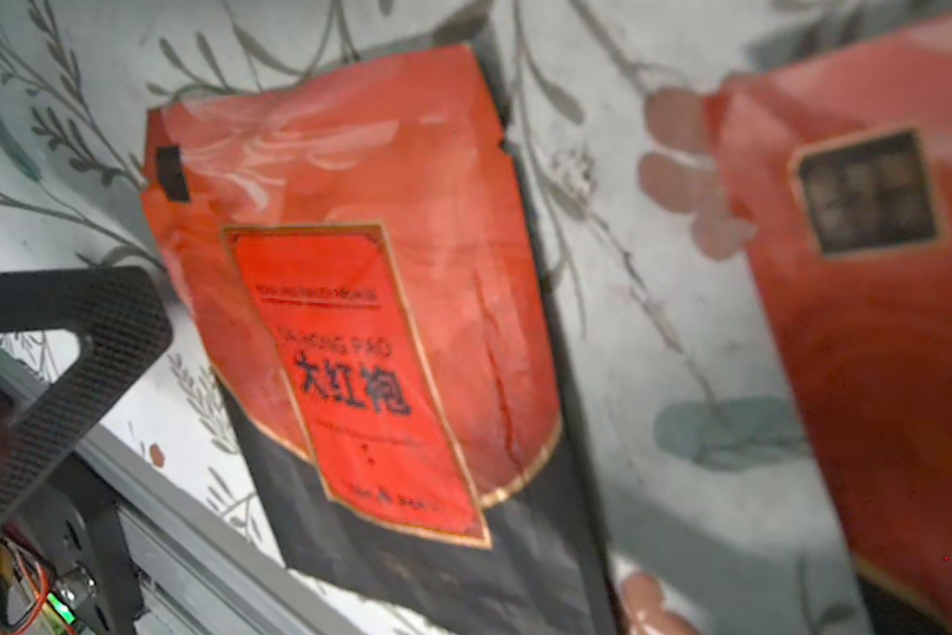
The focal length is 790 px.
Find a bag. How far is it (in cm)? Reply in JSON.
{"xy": [332, 203], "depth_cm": 10.9}
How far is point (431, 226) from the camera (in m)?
0.10
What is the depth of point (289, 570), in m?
0.17
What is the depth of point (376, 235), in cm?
10.6
